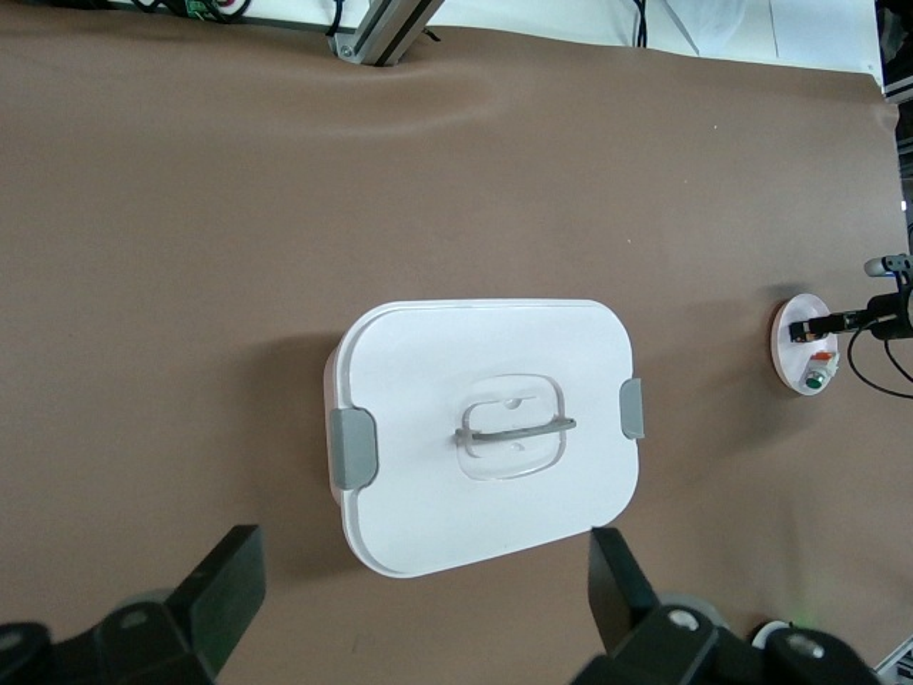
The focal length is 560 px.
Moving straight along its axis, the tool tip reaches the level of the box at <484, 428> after 34.0 cm.
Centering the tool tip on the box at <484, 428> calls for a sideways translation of 3.1 cm to the right.
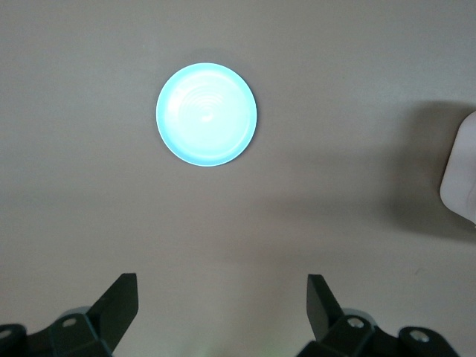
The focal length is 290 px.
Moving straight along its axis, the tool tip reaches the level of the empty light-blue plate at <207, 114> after 39.4 cm.
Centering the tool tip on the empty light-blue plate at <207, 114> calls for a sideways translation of 5.3 cm to the left.
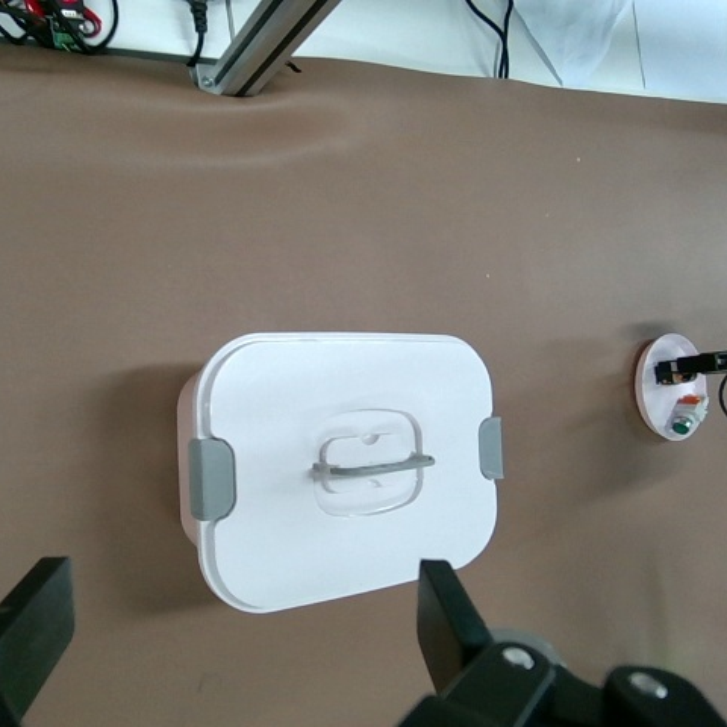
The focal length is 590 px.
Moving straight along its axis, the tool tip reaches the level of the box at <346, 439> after 36.7 cm.
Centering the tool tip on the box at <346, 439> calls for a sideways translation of 6.8 cm to the right.
